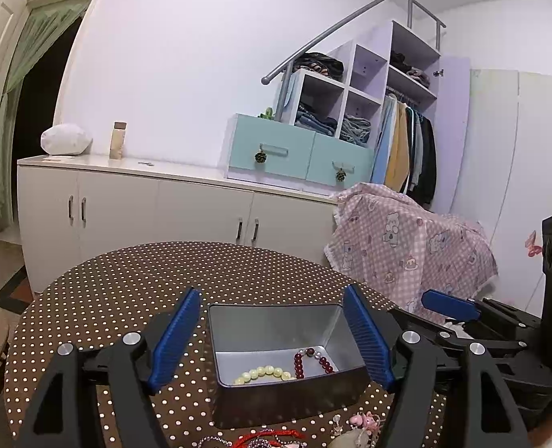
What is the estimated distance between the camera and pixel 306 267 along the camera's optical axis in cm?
48.7

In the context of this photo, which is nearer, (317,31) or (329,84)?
(329,84)

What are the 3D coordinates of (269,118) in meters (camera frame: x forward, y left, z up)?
(1.174, 0.032, 0.532)

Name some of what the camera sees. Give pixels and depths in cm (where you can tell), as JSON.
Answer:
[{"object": "open metal tin", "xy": [270, 330], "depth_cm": 23.6}, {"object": "dark red bead bracelet", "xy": [312, 362]}, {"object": "white cabinet", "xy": [149, 209], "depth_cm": 89.5}, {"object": "dotted table", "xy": [108, 298], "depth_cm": 25.3}, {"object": "pale yellow bead bracelet", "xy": [264, 372]}]

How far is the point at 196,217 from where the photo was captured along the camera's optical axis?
0.963 metres

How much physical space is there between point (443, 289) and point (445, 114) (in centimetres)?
110.6

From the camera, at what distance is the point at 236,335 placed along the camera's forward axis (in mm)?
226

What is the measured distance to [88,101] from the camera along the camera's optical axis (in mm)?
1008

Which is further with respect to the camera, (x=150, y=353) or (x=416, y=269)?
(x=416, y=269)

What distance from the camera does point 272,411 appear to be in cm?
14.9

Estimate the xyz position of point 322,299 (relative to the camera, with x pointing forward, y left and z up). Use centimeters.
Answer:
(38.4, -7.6, -12.1)

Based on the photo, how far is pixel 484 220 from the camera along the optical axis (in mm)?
1040

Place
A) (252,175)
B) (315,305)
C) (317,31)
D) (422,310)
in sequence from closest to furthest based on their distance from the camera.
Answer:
(315,305) < (422,310) < (252,175) < (317,31)

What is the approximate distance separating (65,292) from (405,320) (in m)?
0.365

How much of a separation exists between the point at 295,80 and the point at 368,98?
1.318 feet

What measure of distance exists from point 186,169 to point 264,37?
3.047 ft

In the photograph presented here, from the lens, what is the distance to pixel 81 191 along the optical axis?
2.550 ft

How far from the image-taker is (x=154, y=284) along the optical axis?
31.4 cm
